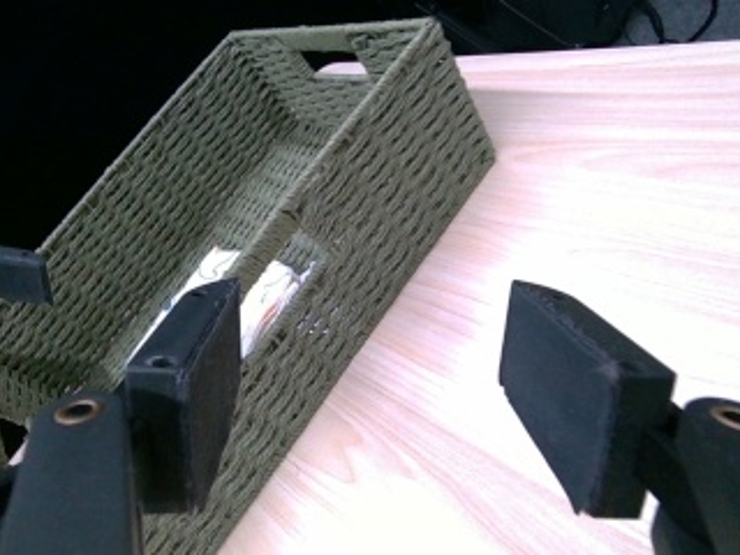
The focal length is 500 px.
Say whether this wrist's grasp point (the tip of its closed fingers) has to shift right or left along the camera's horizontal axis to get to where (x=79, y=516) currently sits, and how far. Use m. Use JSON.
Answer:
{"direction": "left", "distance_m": 0.027}

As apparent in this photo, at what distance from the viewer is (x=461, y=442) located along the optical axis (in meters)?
0.281

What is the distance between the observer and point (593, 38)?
130.5 centimetres

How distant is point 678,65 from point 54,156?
37.62 inches

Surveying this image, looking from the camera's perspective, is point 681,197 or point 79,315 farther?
point 79,315

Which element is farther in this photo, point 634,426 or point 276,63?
point 276,63

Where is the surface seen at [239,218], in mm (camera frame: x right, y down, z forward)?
(-134, -60, 504)

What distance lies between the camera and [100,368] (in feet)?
1.537

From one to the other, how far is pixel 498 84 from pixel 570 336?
0.402 meters

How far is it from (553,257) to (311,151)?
281 mm

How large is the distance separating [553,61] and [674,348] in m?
0.262

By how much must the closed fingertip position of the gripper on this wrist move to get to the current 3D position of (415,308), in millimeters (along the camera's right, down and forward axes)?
(32, 15, 234)

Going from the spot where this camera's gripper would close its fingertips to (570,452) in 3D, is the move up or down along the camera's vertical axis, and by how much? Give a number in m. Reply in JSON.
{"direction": "down", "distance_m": 0.021}

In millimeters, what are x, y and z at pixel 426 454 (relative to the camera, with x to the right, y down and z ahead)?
(31, 99, 286)

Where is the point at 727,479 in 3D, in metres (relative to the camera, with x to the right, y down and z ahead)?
(0.038, 0.022, 0.058)

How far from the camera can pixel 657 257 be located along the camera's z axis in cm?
29.0

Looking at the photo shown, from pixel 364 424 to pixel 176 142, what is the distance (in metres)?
0.327

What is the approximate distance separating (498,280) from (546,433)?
0.808ft

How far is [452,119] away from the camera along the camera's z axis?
1.128ft

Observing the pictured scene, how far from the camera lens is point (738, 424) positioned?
0.068m

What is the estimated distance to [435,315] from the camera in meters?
0.336

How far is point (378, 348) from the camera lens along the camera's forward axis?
0.342 metres

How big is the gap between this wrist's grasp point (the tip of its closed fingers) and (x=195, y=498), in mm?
54

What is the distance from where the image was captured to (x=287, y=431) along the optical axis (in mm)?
322

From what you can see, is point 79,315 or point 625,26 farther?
point 625,26

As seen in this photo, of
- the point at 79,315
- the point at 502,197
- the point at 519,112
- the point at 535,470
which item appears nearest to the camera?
the point at 535,470

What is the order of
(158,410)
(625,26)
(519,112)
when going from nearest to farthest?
(158,410) < (519,112) < (625,26)
